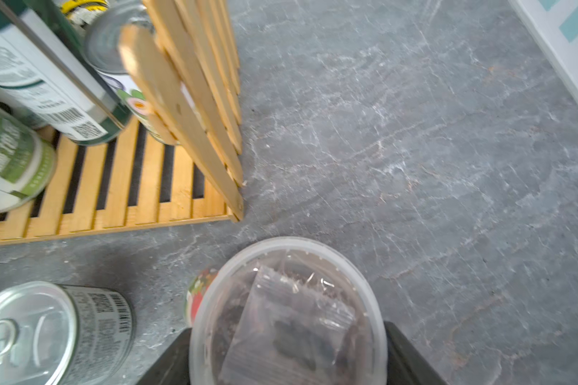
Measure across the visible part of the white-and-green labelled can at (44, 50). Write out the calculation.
Actual size: about 7.4 cm
Endpoints: (14, 99), (65, 19)
Size in the image = sqrt((65 - 14)^2 + (99 - 19)^2) = 95 px
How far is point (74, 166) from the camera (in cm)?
25.5
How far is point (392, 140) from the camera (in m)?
0.264
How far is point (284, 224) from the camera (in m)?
0.238
